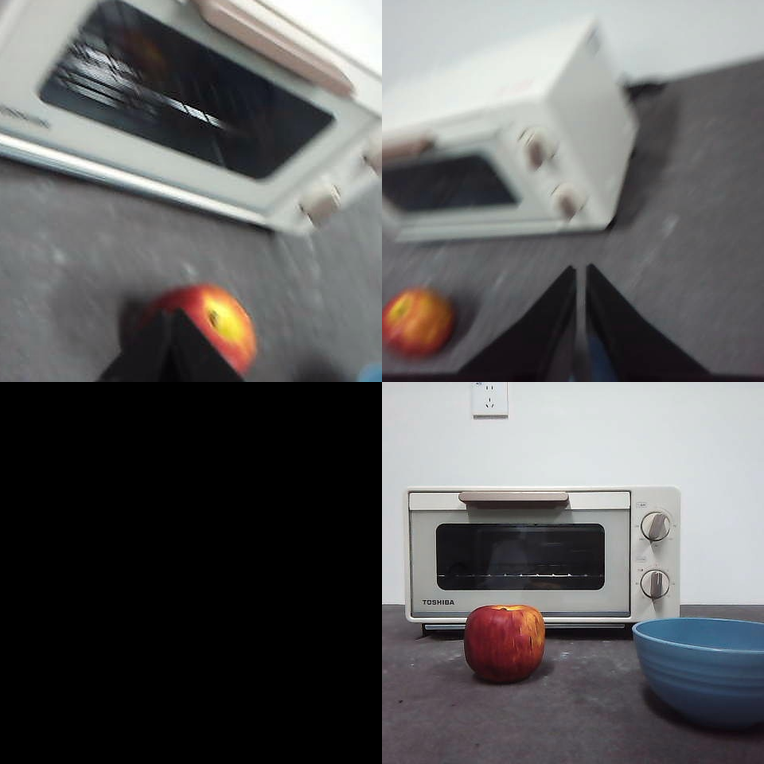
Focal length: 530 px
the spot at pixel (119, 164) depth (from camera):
41.8 cm
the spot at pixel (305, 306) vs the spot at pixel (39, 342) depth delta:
21.6 cm
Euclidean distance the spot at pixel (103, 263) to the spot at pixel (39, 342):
8.8 cm
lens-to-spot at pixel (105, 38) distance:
32.5 cm
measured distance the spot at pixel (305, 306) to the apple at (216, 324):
22.5 cm
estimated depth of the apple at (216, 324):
33.7 cm
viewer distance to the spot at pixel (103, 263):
39.6 cm
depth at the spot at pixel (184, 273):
45.1 cm
